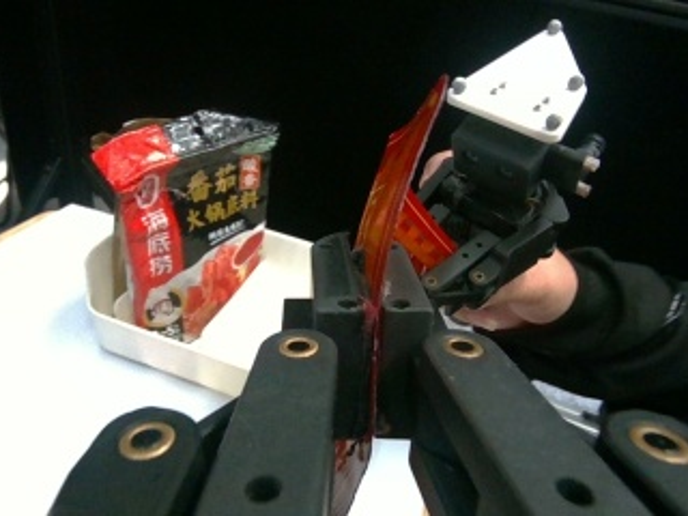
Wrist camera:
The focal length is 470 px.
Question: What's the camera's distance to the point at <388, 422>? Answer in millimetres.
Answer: 84

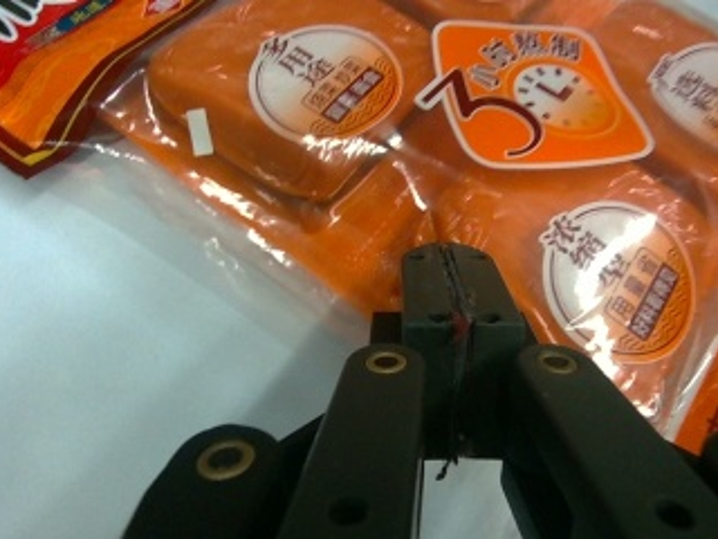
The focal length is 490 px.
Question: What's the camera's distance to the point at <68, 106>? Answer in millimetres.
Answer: 120

